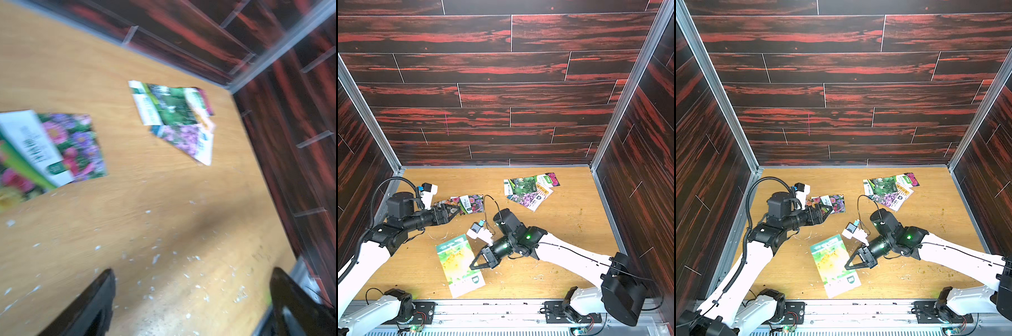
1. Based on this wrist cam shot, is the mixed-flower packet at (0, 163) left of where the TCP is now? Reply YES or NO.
YES.
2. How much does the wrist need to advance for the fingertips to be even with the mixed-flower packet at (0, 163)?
16.0 centimeters forward.
